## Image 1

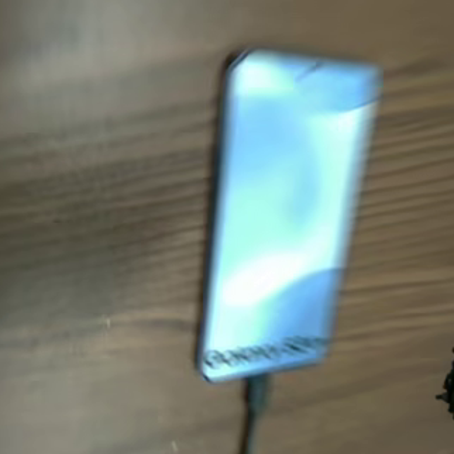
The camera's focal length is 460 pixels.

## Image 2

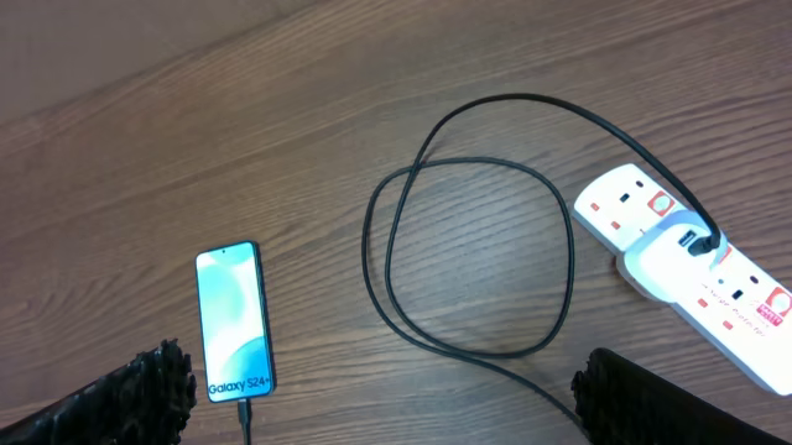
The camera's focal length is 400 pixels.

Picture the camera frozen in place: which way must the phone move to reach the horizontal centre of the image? Right
